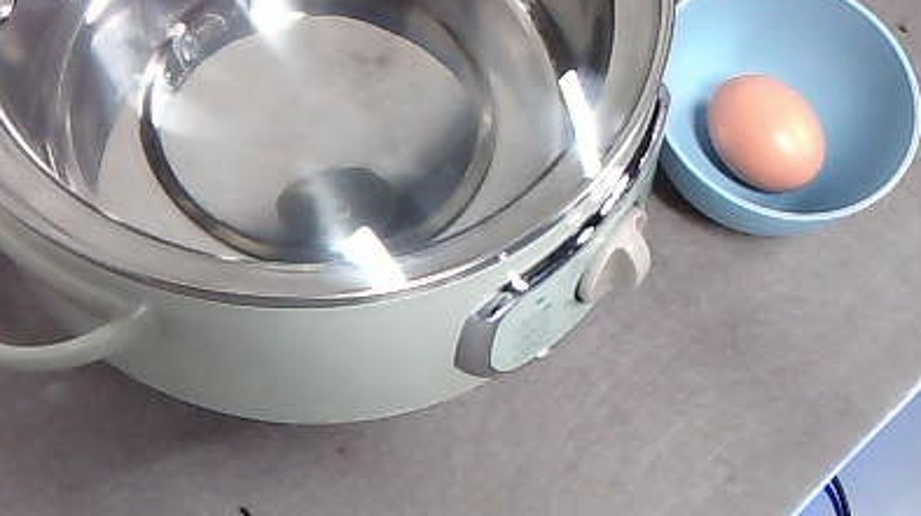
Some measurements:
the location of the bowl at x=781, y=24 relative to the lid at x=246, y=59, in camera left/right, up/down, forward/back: 223 mm right, 32 mm up and 51 mm forward
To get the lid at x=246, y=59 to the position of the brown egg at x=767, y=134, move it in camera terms 215 mm right, 21 mm down and 38 mm forward.
